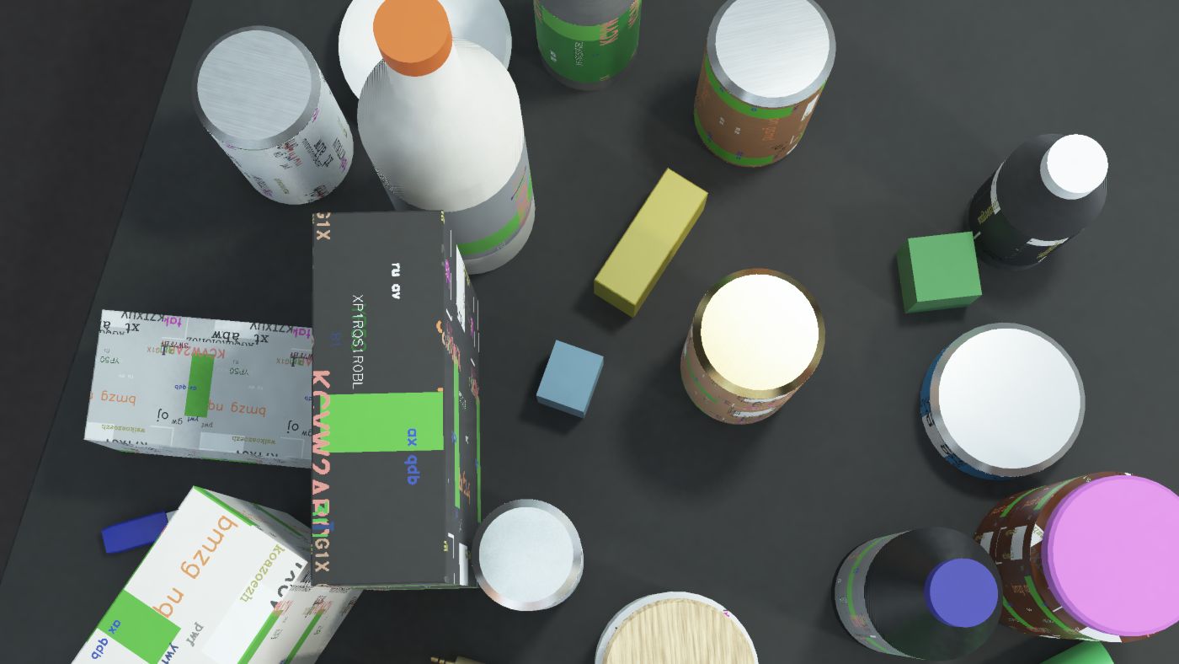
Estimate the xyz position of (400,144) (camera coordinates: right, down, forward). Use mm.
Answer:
(-84, -84, 719)

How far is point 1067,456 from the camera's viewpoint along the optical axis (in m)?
0.907

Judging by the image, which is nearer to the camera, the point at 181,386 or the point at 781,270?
the point at 181,386

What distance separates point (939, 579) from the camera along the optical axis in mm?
711

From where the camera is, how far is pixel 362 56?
0.936 metres

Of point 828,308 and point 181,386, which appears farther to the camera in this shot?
point 828,308

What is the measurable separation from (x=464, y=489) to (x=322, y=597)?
86mm

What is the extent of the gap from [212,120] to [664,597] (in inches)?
12.96

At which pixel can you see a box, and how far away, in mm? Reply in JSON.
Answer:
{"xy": [202, 388], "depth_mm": 845}

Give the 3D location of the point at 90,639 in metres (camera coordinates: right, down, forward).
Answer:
(-0.211, 0.130, 0.681)

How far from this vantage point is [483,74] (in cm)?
71.9

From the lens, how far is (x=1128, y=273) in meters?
0.925

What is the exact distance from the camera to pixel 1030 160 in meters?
0.825

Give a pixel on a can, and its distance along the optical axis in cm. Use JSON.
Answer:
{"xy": [527, 555], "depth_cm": 76.6}

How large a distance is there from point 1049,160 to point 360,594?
0.435 m

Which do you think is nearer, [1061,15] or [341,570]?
[341,570]

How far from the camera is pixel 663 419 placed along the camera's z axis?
2.991 ft

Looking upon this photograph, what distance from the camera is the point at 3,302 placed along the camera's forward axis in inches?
49.49

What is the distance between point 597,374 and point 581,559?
14.6cm
